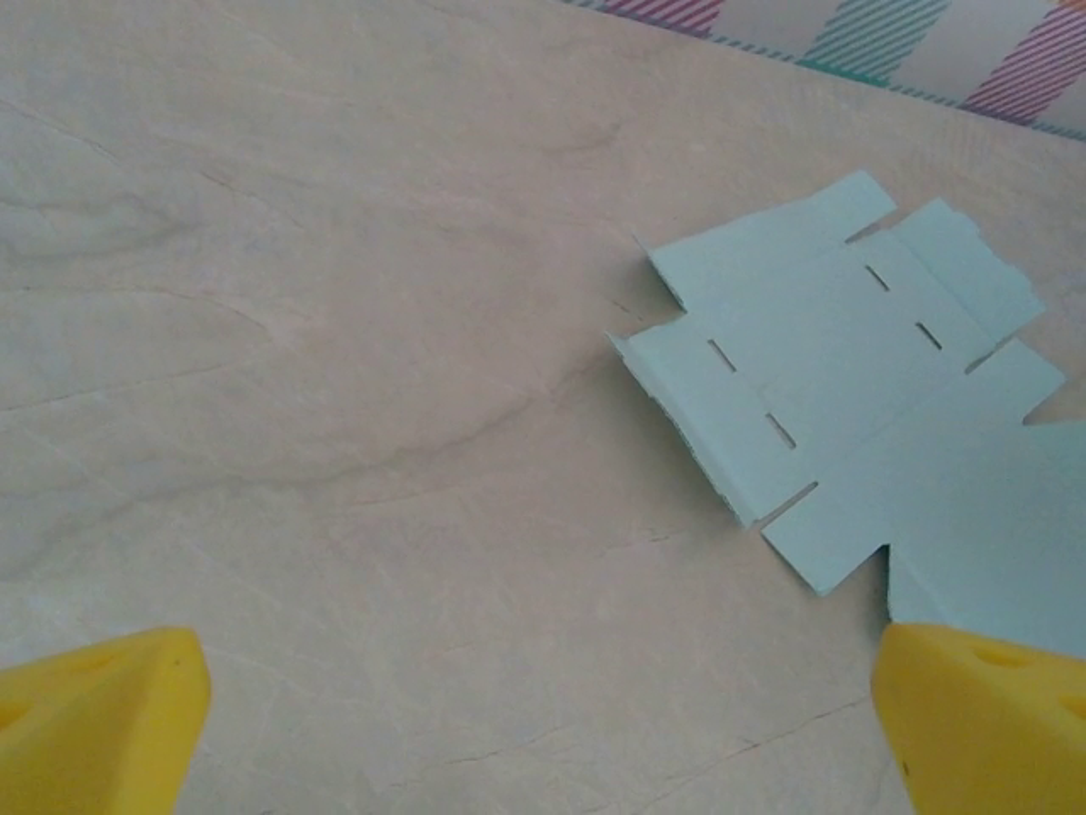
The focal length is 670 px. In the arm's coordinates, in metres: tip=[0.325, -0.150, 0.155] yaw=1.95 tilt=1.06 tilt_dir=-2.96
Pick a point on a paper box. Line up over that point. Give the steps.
Paper box: at (849, 382)
Spot straight below the gripper: (389, 756)
Error right in the picture ≈ 0.217 m
Error up in the picture ≈ 0.178 m
Picture right, in the arm's axes = (cos(yaw), sin(yaw)) = (cos(1.95), sin(1.95)) = (-0.370, 0.929)
Picture up, in the arm's axes = (-sin(yaw), cos(yaw)) = (-0.929, -0.370)
Move = error right × picture right + error up × picture up = 0.217 × (-0.370, 0.929) + 0.178 × (-0.929, -0.370) = (-0.246, 0.136) m
Goal = tip + move = (0.325, -0.150) + (-0.246, 0.136) = (0.079, -0.014) m
Length of the move = √((-0.246)² + 0.136²) = 0.281 m
Lined up to begin with (within 0.02 m)? 0.281 ≥ 0.02, so no
